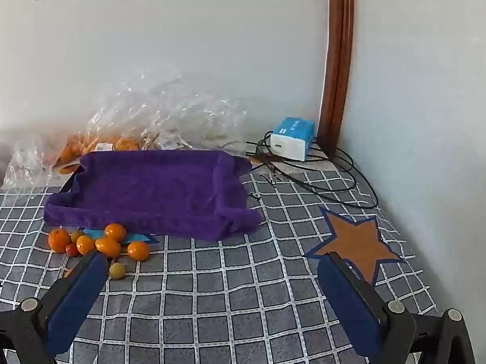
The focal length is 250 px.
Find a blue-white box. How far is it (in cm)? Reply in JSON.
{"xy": [291, 139], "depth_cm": 55.7}
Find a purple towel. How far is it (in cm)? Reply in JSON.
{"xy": [177, 193], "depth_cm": 47.6}
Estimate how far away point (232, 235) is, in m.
0.389
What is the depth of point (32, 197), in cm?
45.9
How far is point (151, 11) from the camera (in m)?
0.503
